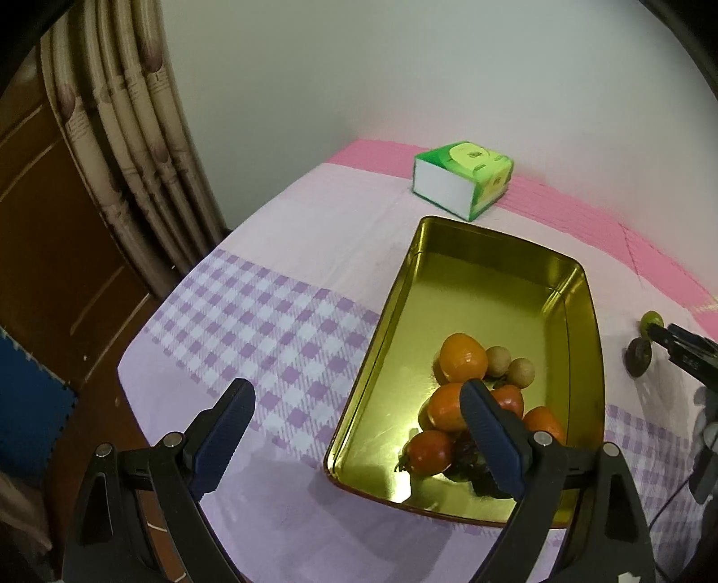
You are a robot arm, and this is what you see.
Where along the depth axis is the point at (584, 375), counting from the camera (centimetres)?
16 centimetres.
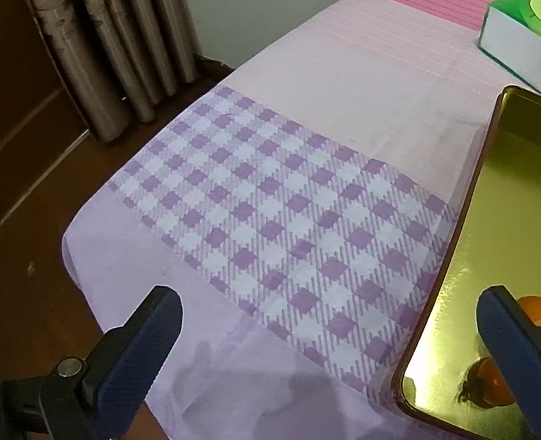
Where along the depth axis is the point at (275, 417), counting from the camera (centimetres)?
18 centimetres.
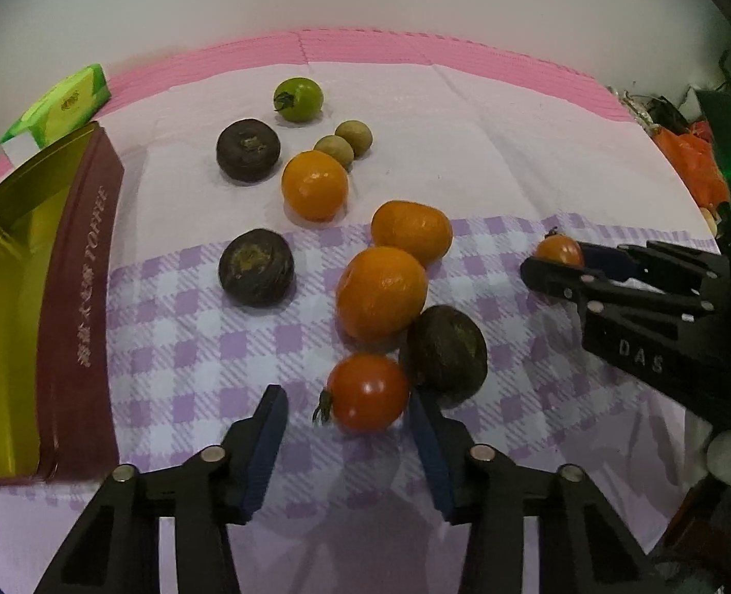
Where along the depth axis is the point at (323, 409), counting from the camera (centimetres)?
11 centimetres.
